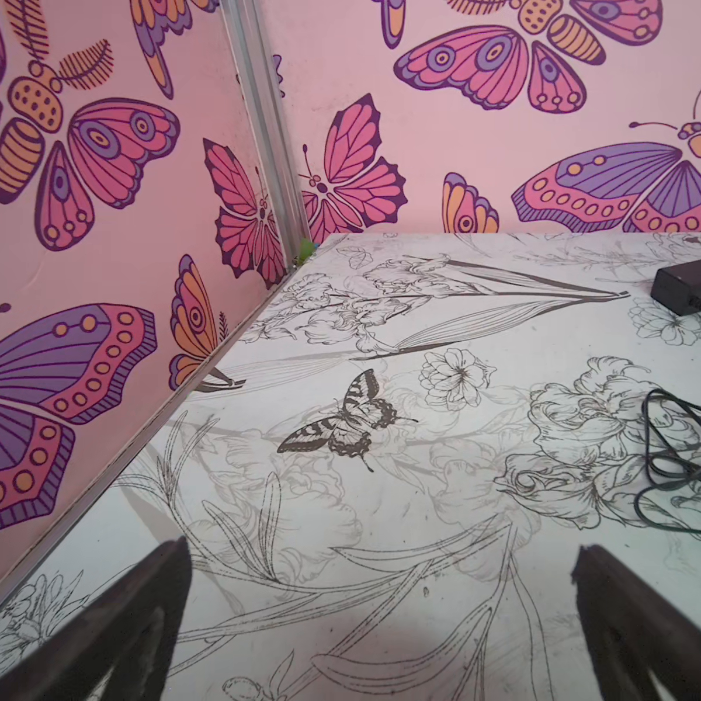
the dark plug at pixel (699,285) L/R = right
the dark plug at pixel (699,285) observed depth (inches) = 11.7
